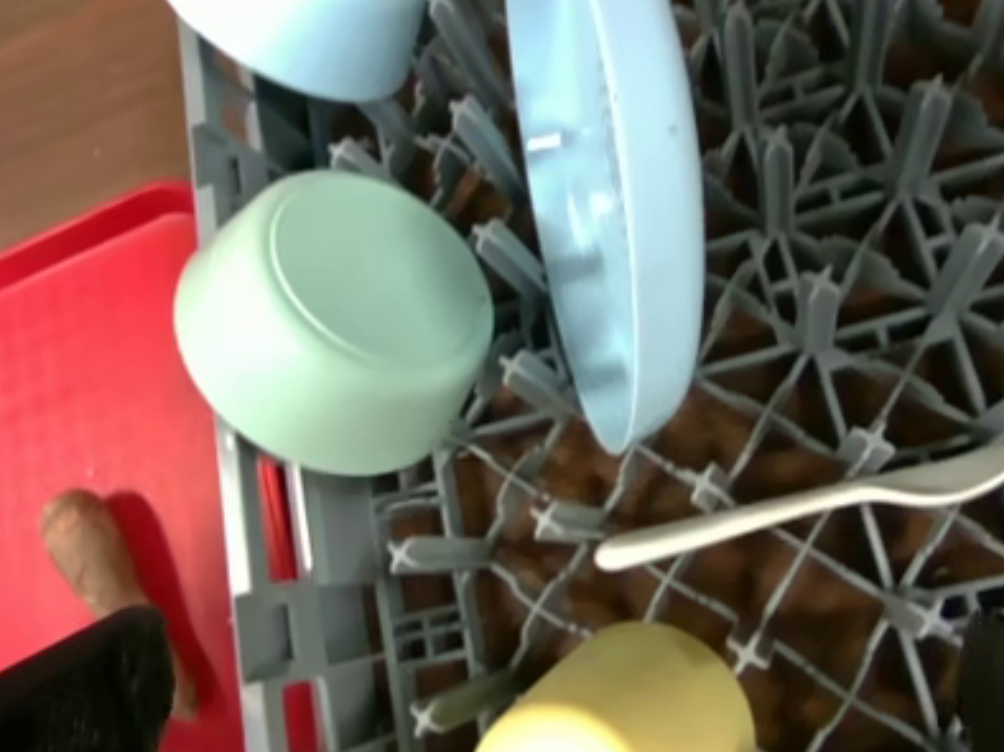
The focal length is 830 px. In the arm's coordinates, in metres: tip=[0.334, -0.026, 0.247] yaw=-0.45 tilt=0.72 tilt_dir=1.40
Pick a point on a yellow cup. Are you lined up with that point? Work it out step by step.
Yellow cup: pixel (625, 735)
Where the gripper would land if lowered vertically: (710, 589)
Gap right in the image ≈ -0.016 m
Gap up in the image ≈ -0.034 m
Image right, in the arm's axes = (cos(yaw), sin(yaw)) = (cos(-0.45), sin(-0.45)) = (0.900, -0.435)
Image up, in the arm's axes = (-sin(yaw), cos(yaw)) = (0.435, 0.900)
Move = gap right × image right + gap up × image up = -0.016 × (0.900, -0.435) + (-0.034) × (0.435, 0.900) = (-0.029, -0.024) m
Target = tip + move = (0.334, -0.026) + (-0.029, -0.024) = (0.305, -0.050) m
Length of the move = √((-0.029)² + (-0.024)²) = 0.038 m
Lined up (within 0.02 m)? 0.038 ≥ 0.02, so no
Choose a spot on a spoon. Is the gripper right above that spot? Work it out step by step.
Spoon: pixel (936, 485)
Where the gripper would land if lowered vertically: (710, 589)
Gap right in the image ≈ 0.081 m
Gap up in the image ≈ 0.037 m
Image right, in the arm's axes = (cos(yaw), sin(yaw)) = (cos(-0.45), sin(-0.45)) = (0.900, -0.435)
Image up, in the arm's axes = (-sin(yaw), cos(yaw)) = (0.435, 0.900)
Move = gap right × image right + gap up × image up = 0.081 × (0.900, -0.435) + 0.037 × (0.435, 0.900) = (0.089, -0.002) m
Target = tip + move = (0.334, -0.026) + (0.089, -0.002) = (0.423, -0.028) m
Length of the move = √(0.089² + (-0.002)²) = 0.089 m
Lined up (within 0.02 m)? 0.089 ≥ 0.02, so no
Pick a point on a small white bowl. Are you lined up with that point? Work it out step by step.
Small white bowl: pixel (329, 299)
Where the gripper would land if lowered vertically: (710, 589)
Gap right in the image ≈ -0.114 m
Gap up in the image ≈ 0.095 m
Image right, in the arm's axes = (cos(yaw), sin(yaw)) = (cos(-0.45), sin(-0.45)) = (0.900, -0.435)
Image up, in the arm's axes = (-sin(yaw), cos(yaw)) = (0.435, 0.900)
Move = gap right × image right + gap up × image up = -0.114 × (0.900, -0.435) + 0.095 × (0.435, 0.900) = (-0.061, 0.135) m
Target = tip + move = (0.334, -0.026) + (-0.061, 0.135) = (0.273, 0.109) m
Length of the move = √((-0.061)² + 0.135²) = 0.148 m
Lined up (within 0.02 m)? 0.148 ≥ 0.02, so no
